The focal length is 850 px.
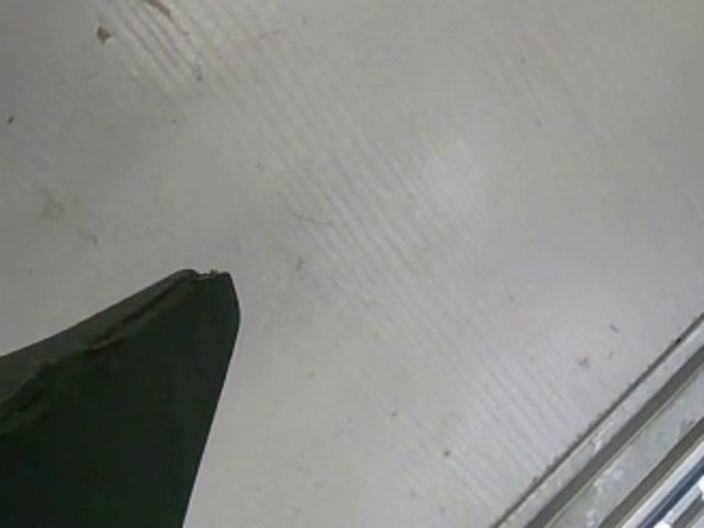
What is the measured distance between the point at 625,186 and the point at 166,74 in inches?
6.88

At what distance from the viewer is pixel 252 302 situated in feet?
0.94

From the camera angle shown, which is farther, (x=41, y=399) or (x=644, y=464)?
(x=644, y=464)

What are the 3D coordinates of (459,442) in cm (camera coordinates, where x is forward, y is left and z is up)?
(32.5, -4.1, -6.7)

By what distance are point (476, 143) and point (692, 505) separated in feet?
0.67

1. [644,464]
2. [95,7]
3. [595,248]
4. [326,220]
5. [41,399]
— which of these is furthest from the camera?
[644,464]

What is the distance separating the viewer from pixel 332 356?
0.30 meters

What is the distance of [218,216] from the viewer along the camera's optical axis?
0.898 feet

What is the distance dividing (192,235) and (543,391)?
0.15 meters

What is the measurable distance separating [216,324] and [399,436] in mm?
179

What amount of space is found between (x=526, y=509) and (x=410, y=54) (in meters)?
0.19

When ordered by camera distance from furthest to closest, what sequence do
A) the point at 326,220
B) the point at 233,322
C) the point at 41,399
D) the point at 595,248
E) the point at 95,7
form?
the point at 595,248 > the point at 326,220 > the point at 95,7 > the point at 233,322 > the point at 41,399

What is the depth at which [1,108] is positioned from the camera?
9.73 inches

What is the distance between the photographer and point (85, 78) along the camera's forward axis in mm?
251

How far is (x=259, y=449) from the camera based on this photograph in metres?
0.30

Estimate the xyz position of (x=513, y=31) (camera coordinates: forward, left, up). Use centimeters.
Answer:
(28.7, -5.7, 8.2)

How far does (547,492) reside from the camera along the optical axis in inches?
13.64

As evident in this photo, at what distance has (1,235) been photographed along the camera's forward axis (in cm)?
25.7

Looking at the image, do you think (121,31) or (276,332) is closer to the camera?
(121,31)

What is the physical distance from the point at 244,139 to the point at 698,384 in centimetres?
22.5

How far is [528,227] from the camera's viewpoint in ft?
1.02

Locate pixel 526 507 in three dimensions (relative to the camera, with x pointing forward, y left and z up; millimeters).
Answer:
(344, -71, -98)

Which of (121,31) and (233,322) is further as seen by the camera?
(121,31)
